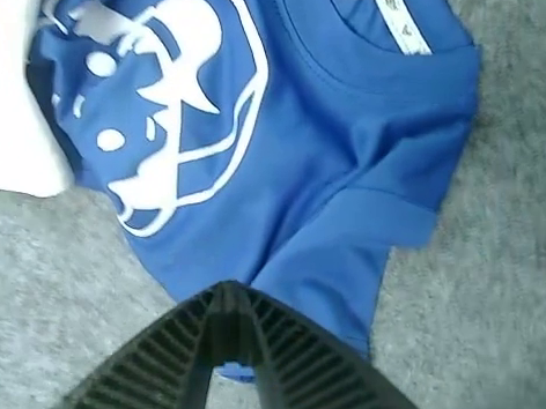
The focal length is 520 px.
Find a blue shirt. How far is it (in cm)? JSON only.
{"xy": [263, 90], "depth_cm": 21.8}
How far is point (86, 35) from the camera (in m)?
0.23
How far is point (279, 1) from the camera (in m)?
0.24
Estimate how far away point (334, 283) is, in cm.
23.9
